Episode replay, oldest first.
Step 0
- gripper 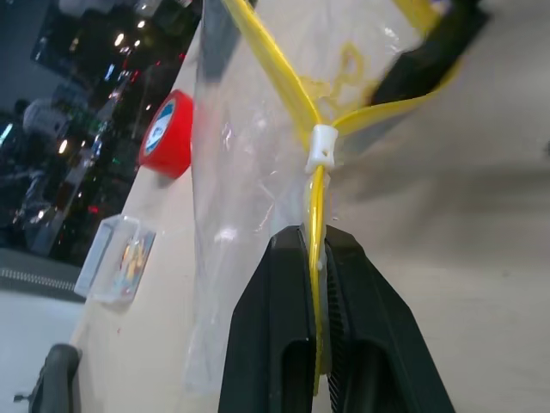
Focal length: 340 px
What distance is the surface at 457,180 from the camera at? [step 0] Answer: 14.2 centimetres
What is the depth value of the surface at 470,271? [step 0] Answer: 12.5 centimetres
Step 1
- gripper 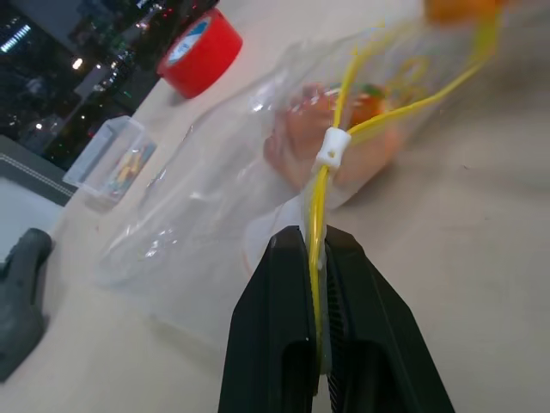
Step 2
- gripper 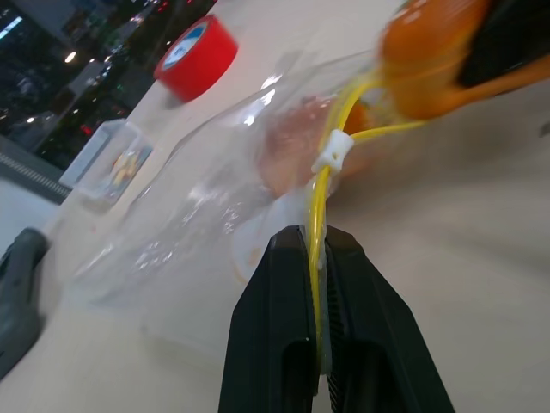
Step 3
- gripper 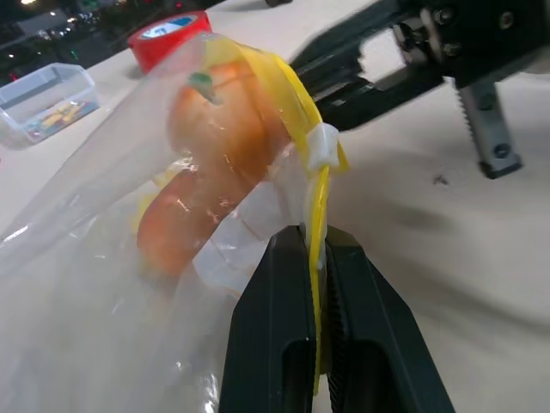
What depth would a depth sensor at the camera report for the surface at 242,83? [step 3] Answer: 11.5 centimetres
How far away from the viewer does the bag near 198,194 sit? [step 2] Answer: 26.0 centimetres
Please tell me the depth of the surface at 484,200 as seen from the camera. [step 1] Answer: 12.3 centimetres
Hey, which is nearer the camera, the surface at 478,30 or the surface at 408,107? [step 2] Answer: the surface at 478,30
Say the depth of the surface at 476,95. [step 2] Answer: 11.1 centimetres
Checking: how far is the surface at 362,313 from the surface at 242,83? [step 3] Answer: 8.6 centimetres
